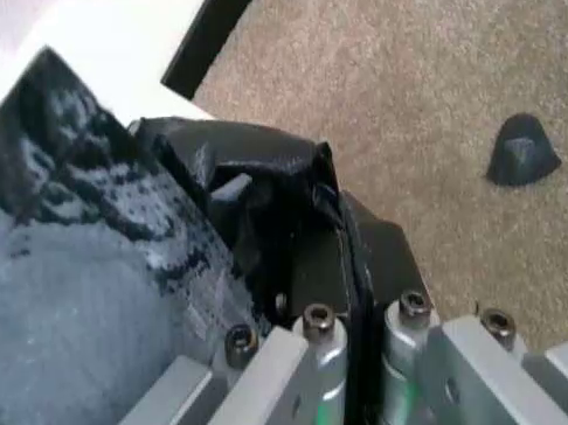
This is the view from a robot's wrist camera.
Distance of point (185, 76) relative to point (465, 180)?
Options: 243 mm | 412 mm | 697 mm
412 mm
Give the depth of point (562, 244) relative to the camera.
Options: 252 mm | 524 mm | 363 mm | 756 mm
252 mm
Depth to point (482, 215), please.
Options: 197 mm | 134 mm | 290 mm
290 mm
